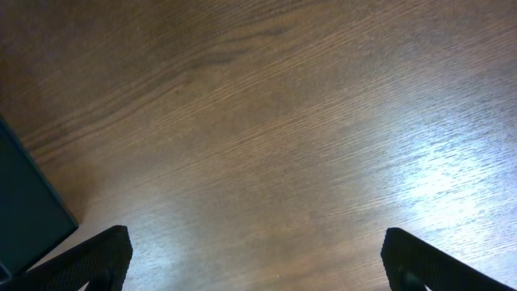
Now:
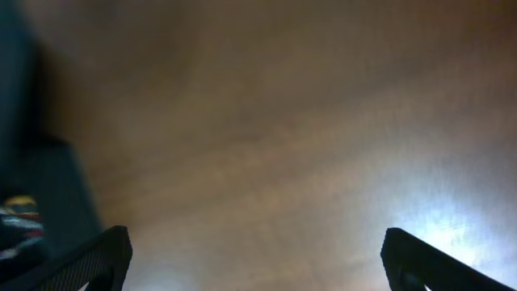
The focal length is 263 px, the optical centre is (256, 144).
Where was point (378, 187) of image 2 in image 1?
[399, 113]
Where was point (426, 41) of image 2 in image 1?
out of view
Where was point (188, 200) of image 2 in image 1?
[149, 152]
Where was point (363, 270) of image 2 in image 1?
[376, 218]
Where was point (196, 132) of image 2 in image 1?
[142, 59]
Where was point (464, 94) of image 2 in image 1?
out of view
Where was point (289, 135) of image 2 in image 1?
[272, 50]
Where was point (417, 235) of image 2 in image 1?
[448, 172]
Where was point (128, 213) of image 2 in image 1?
[81, 174]
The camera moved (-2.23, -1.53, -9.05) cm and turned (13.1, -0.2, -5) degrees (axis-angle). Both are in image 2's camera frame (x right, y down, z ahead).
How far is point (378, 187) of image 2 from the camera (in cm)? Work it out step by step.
Match in image 1: (399, 113)
Lens distortion: small
With the camera's turn undone = (399, 113) rotated by (-13.1, 0.2, 5) degrees = (400, 186)
Parallax in x = 400 - 378 = 22 px
Pixels from centre = 400 - 256 = 144 px
Depth = (focal length × move right - pixels from centre × move ahead) / parallax = (263 × (-2.23) - 144 × (-9.05)) / 22 = (-586.49 - (-1303.2)) / 22 = 716.71 / 22 = 32.6 cm
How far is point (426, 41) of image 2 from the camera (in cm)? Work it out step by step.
Match in image 1: out of view, so can't triangulate
Depth by eye ≈ 29.7 cm
